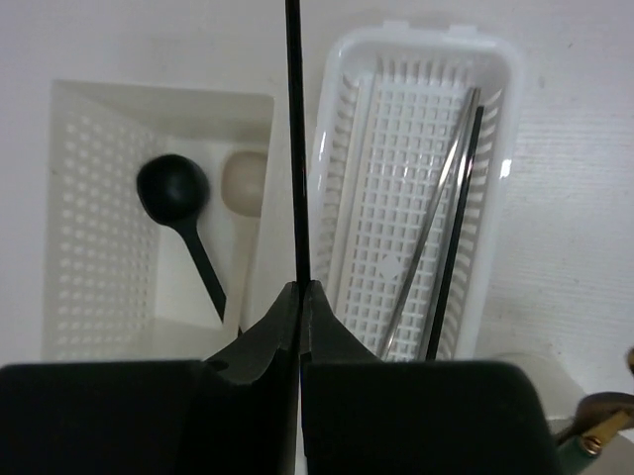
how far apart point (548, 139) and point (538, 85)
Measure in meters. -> 0.032
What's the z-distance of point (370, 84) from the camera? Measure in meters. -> 0.246
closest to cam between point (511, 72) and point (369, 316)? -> point (511, 72)
